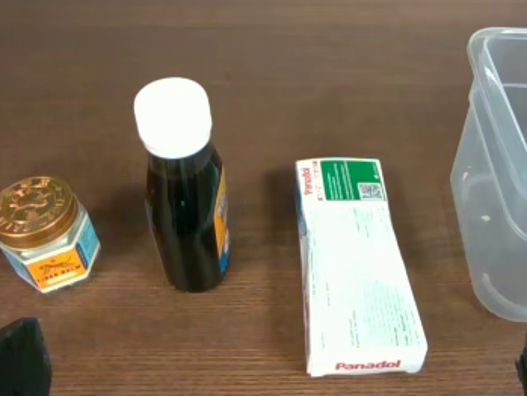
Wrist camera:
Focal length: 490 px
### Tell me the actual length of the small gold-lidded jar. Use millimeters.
Approximately 58 millimetres.

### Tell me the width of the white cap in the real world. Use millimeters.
That'd be about 29 millimetres.

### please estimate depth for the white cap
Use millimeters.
It's 196 millimetres away.

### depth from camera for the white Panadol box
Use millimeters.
219 millimetres from the camera.

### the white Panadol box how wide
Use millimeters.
Best guess: 49 millimetres.

